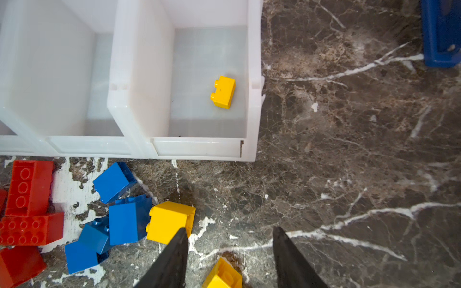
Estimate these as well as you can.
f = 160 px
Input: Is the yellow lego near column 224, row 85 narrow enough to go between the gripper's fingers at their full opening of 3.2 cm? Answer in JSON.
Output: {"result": true}
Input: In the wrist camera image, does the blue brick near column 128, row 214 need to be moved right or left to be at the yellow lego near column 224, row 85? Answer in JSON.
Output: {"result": "right"}
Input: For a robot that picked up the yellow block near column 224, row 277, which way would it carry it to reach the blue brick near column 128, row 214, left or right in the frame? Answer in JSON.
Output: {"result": "left"}
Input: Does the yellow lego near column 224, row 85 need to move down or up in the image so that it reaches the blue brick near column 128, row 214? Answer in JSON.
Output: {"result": "down"}
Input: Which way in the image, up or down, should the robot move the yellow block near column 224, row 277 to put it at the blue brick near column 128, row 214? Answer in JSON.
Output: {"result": "up"}
